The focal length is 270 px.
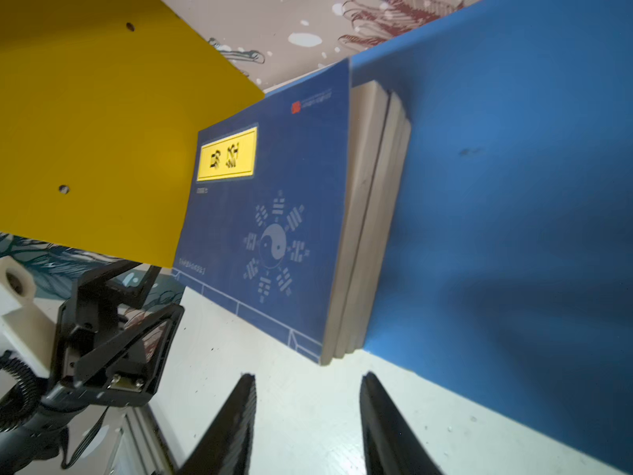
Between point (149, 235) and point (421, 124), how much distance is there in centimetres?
22.6

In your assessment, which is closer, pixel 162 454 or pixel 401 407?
pixel 401 407

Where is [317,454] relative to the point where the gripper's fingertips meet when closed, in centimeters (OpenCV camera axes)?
(0.5, 17.7, 20.5)

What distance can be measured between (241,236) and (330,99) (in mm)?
96

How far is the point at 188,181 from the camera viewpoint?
246 mm

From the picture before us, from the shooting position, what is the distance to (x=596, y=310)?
0.322 ft

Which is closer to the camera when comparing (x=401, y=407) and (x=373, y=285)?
(x=373, y=285)

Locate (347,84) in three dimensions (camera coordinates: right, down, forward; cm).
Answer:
(1.4, -6.5, 12.0)

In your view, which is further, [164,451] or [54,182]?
[164,451]

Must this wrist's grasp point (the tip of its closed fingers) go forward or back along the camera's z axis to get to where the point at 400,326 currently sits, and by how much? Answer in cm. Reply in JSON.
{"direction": "forward", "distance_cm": 4.4}

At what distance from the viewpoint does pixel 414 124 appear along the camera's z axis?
164 millimetres

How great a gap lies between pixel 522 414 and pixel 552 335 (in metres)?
0.030

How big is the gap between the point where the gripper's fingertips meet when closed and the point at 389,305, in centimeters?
6.8

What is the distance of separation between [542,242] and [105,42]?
0.297 meters

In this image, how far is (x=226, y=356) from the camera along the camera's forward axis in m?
0.445

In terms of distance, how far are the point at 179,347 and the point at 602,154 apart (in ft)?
2.095

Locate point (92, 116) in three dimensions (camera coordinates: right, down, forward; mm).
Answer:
(-166, -84, 190)

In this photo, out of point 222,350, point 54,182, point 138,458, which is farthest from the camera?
point 138,458

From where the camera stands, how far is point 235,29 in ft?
1.642

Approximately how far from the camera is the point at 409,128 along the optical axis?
0.161m

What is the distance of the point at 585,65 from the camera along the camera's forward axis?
4.64 inches

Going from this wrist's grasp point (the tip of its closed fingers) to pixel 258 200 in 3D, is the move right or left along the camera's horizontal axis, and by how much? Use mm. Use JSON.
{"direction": "left", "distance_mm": 32}

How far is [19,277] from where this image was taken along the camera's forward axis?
0.664 feet

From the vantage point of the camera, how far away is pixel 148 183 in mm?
221

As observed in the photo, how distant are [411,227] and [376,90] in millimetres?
69

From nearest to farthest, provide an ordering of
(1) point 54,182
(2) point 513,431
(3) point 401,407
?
1. (1) point 54,182
2. (2) point 513,431
3. (3) point 401,407

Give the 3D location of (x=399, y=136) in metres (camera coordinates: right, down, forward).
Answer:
(0.046, -0.053, 0.151)
